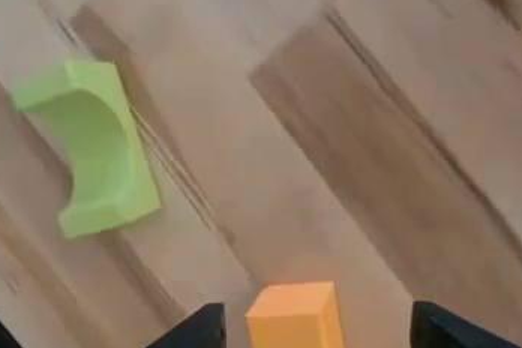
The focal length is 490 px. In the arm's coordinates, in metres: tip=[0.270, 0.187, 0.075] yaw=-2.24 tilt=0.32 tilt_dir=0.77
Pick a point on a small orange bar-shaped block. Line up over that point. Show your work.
Small orange bar-shaped block: at (293, 314)
Going straight down, the gripper lands at: (378, 220)
Offset right in the picture ~ -0.024 m
Offset up in the picture ~ -0.028 m
Picture right, in the arm's axes = (cos(yaw), sin(yaw)) = (cos(-2.24), sin(-2.24)) = (-0.620, -0.784)
Picture up, in the arm's axes = (-sin(yaw), cos(yaw)) = (0.784, -0.620)
Move = offset right * picture right + offset up * picture up = -0.024 * (-0.620, -0.784) + (-0.028) * (0.784, -0.620) = (-0.007, 0.036) m
Target = tip + move = (0.270, 0.187) + (-0.007, 0.036) = (0.263, 0.223) m
Distance to move = sqrt((-0.007)**2 + 0.036**2) = 0.037 m
Lined up to begin with (within 0.02 m)? 0.037 >= 0.02, so no
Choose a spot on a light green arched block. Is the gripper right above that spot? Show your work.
Light green arched block: at (77, 101)
Going straight down, the gripper lands at: (378, 220)
Offset right in the picture ~ -0.106 m
Offset up in the picture ~ 0.045 m
Picture right, in the arm's axes = (cos(yaw), sin(yaw)) = (cos(-2.24), sin(-2.24)) = (-0.620, -0.784)
Picture up, in the arm's axes = (-sin(yaw), cos(yaw)) = (0.784, -0.620)
Move = offset right * picture right + offset up * picture up = -0.106 * (-0.620, -0.784) + 0.045 * (0.784, -0.620) = (0.101, 0.055) m
Target = tip + move = (0.270, 0.187) + (0.101, 0.055) = (0.371, 0.242) m
Distance to move = sqrt(0.101**2 + 0.055**2) = 0.115 m
Lined up (within 0.02 m)? 0.115 >= 0.02, so no
